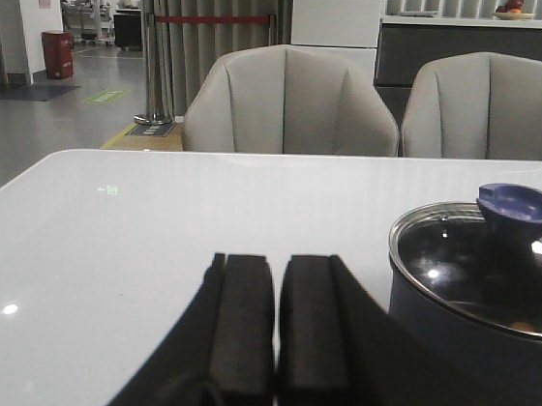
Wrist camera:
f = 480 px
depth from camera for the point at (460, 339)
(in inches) ~11.7 inches.
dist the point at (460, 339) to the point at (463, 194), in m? ~0.463 meters.
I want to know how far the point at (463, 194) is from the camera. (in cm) ~71.7 centimeters.
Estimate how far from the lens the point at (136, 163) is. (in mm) ~778 millimeters.
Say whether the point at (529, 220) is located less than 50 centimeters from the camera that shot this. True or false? True.
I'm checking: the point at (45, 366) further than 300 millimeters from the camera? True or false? True.
